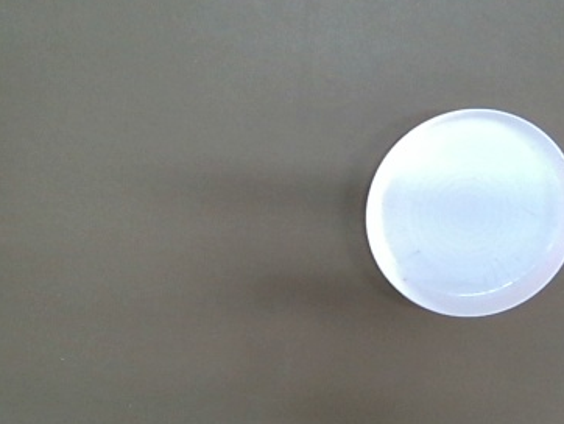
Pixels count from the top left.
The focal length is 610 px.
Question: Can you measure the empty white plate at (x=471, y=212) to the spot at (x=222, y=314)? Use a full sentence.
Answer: The segment joining the empty white plate at (x=471, y=212) and the spot at (x=222, y=314) has a length of 24.7 centimeters.

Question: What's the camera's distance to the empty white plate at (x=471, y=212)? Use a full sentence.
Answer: Relative to the camera, the empty white plate at (x=471, y=212) sits at a depth of 52.0 centimeters.

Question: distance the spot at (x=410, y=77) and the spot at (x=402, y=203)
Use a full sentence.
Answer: The direct distance between the spot at (x=410, y=77) and the spot at (x=402, y=203) works out to 10.9 centimeters.

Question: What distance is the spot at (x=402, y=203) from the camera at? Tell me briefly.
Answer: The spot at (x=402, y=203) is at a depth of 52.5 centimeters.

